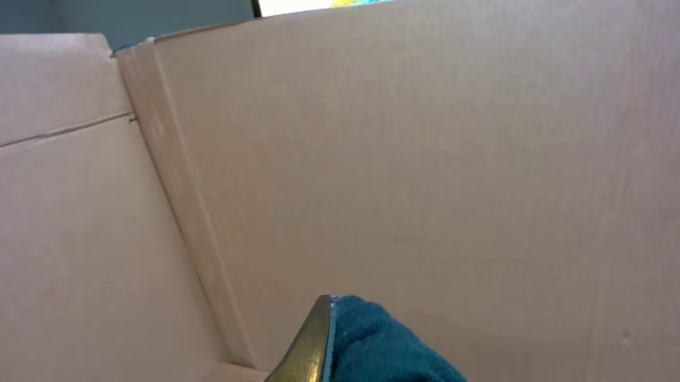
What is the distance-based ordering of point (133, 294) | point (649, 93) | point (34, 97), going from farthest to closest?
1. point (133, 294)
2. point (34, 97)
3. point (649, 93)

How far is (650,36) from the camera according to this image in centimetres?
38.8

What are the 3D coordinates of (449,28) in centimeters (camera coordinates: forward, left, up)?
(44.1, -14.0, 21.1)

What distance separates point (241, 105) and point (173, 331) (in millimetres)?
531

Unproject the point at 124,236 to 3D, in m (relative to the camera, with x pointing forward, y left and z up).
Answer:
(0.650, 0.411, -0.084)

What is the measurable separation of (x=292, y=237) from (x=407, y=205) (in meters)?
0.23

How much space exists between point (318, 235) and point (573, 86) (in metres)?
0.44

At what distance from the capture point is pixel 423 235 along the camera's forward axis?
558mm

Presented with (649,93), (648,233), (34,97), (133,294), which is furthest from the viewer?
(133,294)

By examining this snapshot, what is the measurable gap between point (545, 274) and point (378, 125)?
33.7 cm

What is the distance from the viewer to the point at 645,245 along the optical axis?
463 mm

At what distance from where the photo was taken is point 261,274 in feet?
2.33

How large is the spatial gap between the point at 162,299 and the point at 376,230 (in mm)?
492

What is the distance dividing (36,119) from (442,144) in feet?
1.99

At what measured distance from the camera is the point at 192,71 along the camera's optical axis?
0.58 metres

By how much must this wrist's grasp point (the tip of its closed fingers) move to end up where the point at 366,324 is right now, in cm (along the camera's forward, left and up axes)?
(-2.0, -0.6, 0.5)

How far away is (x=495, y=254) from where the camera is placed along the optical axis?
0.53 metres

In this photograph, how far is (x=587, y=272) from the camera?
497 mm

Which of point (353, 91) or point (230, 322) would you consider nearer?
point (353, 91)

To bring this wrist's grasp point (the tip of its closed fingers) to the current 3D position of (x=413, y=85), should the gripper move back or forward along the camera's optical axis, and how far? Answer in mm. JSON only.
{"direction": "forward", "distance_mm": 385}

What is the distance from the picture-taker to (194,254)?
0.78 m

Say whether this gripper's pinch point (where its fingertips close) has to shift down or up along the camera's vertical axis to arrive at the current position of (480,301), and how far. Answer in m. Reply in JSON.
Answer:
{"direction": "down", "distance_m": 0.148}

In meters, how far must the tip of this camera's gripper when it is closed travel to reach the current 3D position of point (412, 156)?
0.44

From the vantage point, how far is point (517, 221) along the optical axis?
50.2cm

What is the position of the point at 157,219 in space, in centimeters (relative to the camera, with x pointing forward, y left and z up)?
(71.6, 38.2, -5.7)

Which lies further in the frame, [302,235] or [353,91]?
[302,235]
